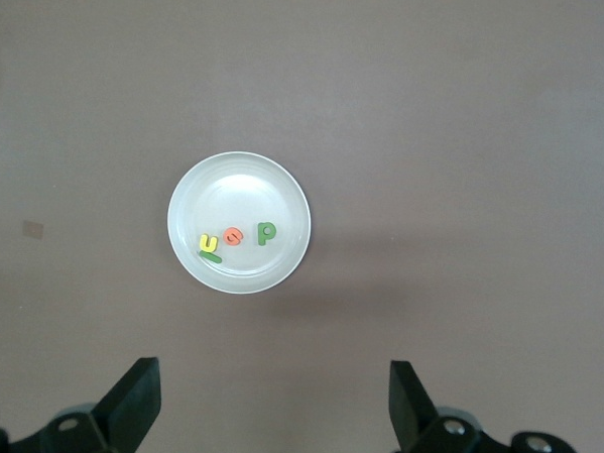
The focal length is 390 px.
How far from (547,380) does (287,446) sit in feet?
1.337

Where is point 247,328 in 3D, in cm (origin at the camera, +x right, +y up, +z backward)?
(-8.1, -15.2, -58.4)

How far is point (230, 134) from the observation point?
0.547 meters

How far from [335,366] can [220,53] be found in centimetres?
47.9

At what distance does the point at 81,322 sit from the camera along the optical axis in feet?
1.938

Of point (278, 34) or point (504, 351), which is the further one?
point (504, 351)

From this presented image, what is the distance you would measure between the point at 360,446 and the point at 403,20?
62.5cm

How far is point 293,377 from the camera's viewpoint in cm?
59.1

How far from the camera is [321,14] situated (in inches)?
20.59

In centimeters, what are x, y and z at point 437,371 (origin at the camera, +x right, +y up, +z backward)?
(20.3, -21.9, -58.3)

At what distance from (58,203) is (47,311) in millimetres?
167

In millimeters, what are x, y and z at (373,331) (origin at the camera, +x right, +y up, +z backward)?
(106, -156, -578)

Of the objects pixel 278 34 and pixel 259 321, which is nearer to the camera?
pixel 278 34

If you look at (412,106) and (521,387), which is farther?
(521,387)

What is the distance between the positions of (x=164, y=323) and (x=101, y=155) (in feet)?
0.858

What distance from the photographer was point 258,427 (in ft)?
1.976

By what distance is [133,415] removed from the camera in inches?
4.99

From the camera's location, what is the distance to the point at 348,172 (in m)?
0.550

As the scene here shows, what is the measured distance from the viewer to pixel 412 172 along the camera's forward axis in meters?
0.548

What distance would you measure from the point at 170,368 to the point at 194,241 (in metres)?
0.204

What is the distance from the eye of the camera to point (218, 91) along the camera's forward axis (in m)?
0.540
